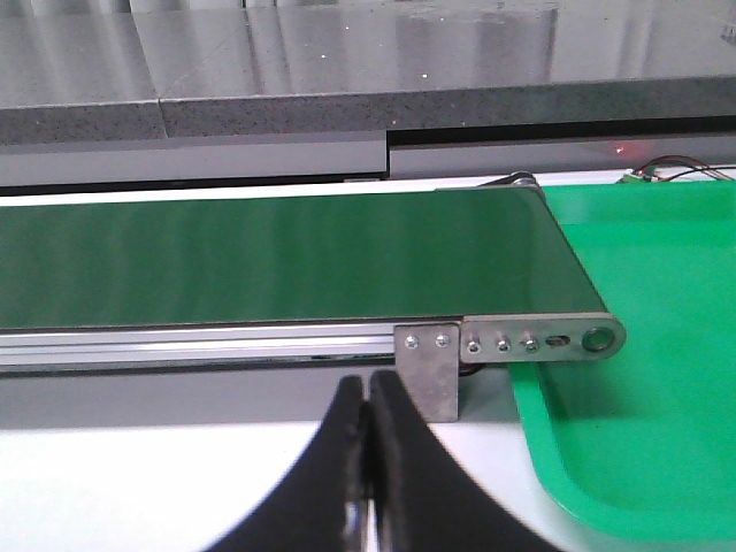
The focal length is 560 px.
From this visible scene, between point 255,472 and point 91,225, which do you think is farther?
point 91,225

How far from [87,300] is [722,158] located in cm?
60.9

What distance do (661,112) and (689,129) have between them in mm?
60

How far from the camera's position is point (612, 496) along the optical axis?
0.272 metres

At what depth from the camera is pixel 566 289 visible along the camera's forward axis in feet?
0.986

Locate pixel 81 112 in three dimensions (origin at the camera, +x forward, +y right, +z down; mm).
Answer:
(553, -274, -146)

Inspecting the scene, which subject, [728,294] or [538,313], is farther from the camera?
[728,294]

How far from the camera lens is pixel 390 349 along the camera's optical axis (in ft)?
0.965

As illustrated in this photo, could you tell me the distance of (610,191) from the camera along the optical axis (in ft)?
1.597

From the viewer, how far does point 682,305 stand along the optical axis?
39.1cm

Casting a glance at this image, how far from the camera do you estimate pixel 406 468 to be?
0.078 meters

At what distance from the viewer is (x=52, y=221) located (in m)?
0.400

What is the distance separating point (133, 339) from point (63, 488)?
0.277 feet

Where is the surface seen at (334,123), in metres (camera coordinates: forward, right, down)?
(0.560, -0.030, -0.137)

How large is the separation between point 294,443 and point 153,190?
15.71 inches

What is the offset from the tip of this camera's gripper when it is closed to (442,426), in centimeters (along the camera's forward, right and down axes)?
(20.1, 4.1, 5.9)

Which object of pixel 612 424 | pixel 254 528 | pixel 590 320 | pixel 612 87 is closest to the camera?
pixel 254 528

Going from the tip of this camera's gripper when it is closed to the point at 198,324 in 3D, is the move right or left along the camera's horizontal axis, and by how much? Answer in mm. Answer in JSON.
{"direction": "left", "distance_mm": 88}

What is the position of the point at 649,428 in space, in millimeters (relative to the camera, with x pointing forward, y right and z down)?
(304, 152, 88)

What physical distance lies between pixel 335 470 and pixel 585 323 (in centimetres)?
23.2

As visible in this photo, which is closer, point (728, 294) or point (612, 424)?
point (612, 424)

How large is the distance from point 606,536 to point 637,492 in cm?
3.5

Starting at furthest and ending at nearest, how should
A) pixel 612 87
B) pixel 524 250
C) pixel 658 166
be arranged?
1. pixel 658 166
2. pixel 612 87
3. pixel 524 250

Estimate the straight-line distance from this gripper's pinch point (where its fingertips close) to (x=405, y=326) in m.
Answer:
0.171

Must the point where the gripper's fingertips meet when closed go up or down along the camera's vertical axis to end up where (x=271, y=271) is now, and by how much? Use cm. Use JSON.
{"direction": "up", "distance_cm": 2.7}

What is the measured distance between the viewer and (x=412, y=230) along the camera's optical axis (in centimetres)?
36.5

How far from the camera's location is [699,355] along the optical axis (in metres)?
0.348
